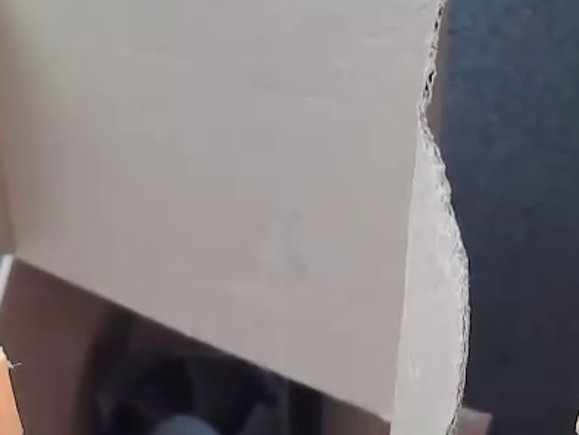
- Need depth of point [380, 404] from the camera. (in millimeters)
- roughly 217 millimeters
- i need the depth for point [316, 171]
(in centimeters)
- roughly 19.7 centimeters
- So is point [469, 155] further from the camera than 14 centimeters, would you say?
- yes
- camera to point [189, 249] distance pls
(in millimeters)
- roughly 230 millimeters
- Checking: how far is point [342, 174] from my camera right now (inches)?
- roughly 7.6 inches
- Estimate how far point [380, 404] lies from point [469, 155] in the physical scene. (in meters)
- roughly 0.138 meters
